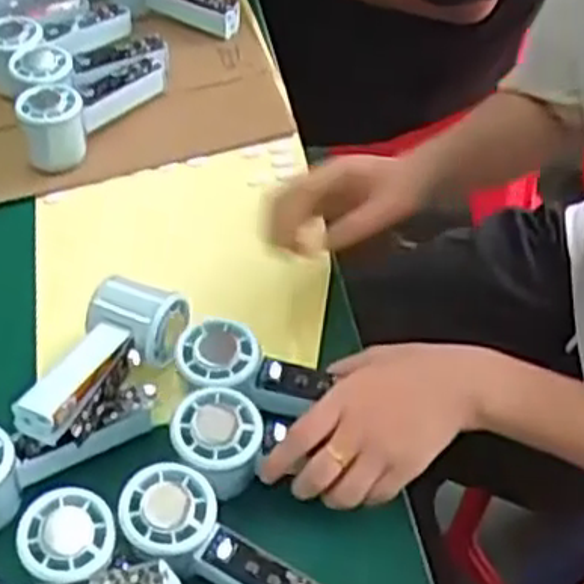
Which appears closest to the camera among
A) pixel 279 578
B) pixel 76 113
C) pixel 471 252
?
pixel 279 578

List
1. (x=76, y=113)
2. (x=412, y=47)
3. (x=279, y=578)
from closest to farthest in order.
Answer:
(x=279, y=578)
(x=76, y=113)
(x=412, y=47)

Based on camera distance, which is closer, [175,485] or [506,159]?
[175,485]

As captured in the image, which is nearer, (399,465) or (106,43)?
(399,465)

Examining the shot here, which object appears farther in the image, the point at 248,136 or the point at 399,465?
the point at 248,136

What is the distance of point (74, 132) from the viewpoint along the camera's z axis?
31.90 inches

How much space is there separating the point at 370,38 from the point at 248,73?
0.301 meters

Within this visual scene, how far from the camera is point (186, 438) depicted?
58.8 centimetres

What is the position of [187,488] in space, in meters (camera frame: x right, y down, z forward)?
(-0.063, 0.119, 0.566)

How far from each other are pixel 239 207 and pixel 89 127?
5.94 inches

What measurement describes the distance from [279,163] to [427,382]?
0.300m

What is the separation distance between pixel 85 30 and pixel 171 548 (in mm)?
554

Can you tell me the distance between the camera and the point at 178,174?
0.824 metres

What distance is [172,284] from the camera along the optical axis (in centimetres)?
94.7

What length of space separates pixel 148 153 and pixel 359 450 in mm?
365

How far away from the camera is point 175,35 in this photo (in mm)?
914

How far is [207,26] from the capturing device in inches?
36.48

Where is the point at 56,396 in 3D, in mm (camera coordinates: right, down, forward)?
(-164, 73, 647)

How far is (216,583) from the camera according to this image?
0.564 m

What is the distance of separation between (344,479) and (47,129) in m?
0.411

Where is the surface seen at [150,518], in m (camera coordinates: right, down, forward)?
(-0.084, 0.134, 0.552)

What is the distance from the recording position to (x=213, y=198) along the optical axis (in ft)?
2.775

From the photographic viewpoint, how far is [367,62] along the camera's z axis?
3.996 ft
